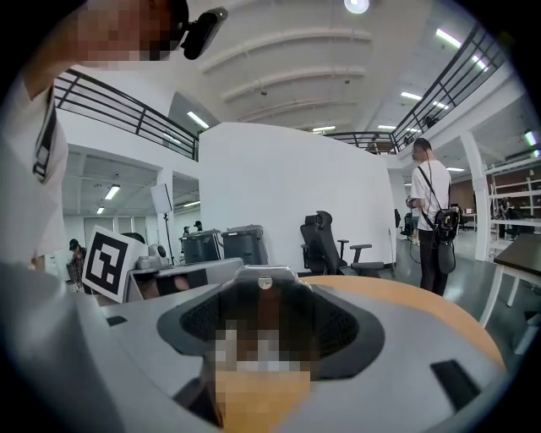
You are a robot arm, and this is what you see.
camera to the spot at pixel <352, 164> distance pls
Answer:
200.3 cm
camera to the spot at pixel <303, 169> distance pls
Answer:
219.0 cm
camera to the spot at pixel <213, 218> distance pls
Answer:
270.6 cm
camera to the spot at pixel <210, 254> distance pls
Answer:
204.1 cm
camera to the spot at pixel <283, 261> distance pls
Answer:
227.5 cm
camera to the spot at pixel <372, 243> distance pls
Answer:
193.0 cm
